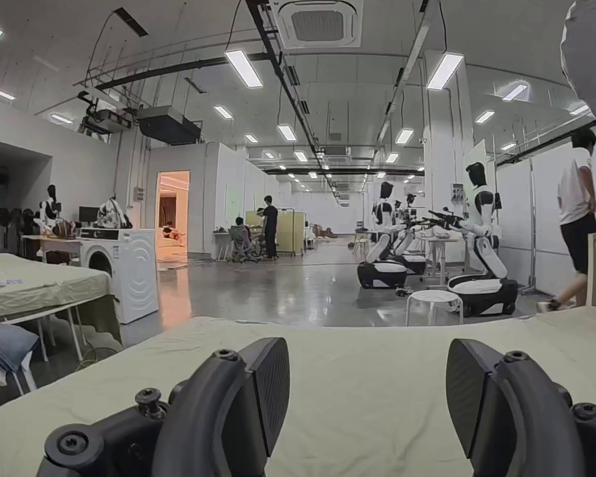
**Distance of the surface at 262,303 from camera < 8 metres?
A: Yes
B: No**
A

**The surface at 370,123 is further than the surface at 484,43 by how much?
A: 0.61 metres
B: 1.15 metres
C: 4.06 metres
D: 2.16 metres**
C

**what is distance of the surface at 203,101 to the camera
A: 16.36 metres
B: 8.32 metres**
B

**If you measured from the camera, would the surface at 297,152 or the surface at 409,138 be closer?
A: the surface at 297,152
B: the surface at 409,138**
B

**depth from camera for the surface at 182,52
A: 4.05 metres
B: 8.41 metres
C: 5.83 metres
D: 2.81 metres**
C

